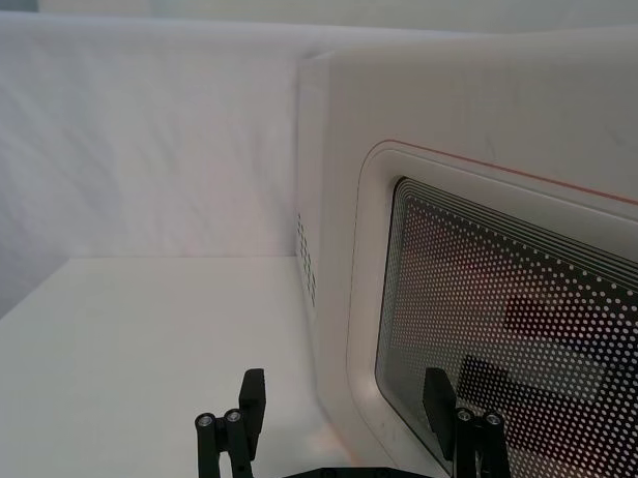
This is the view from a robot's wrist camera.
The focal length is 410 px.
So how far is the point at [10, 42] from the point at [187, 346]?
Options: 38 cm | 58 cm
38 cm
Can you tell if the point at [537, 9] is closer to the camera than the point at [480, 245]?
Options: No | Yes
No
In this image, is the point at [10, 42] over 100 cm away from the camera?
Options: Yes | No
No
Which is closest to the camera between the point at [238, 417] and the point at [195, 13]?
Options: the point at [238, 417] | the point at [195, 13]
the point at [238, 417]
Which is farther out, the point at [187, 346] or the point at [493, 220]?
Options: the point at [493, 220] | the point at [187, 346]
the point at [187, 346]
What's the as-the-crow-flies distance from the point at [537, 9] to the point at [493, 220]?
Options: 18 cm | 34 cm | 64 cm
64 cm
